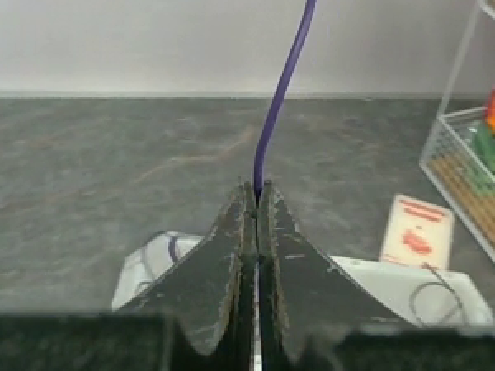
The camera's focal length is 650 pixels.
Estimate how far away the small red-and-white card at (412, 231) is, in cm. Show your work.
True size ≈ 6.8 cm
Opposite edges: (389, 227), (450, 239)
Size in pixels = sqrt((450 - 389)^2 + (239 - 227)^2) = 62 px
Depth = focal length * true size / size in pixels = 650 * 6.8 / 62 = 71.3 cm
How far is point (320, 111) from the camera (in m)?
0.88
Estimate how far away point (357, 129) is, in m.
0.86
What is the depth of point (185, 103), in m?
0.87
